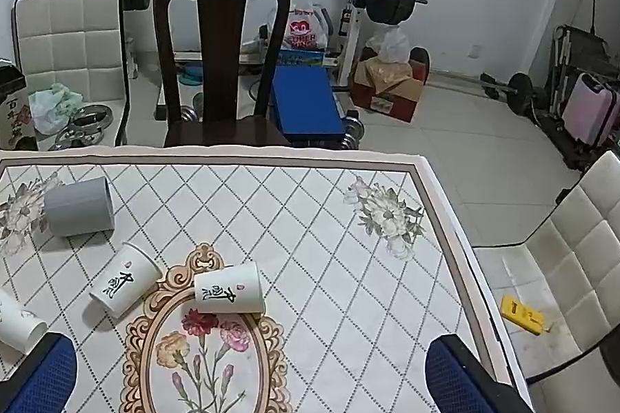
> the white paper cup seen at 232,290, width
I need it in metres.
0.060 m
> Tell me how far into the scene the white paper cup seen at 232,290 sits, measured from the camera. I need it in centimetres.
54.7 cm
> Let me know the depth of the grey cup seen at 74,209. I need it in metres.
0.607 m
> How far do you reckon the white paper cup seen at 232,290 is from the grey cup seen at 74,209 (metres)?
0.271 m
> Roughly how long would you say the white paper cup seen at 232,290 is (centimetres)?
8.6 cm
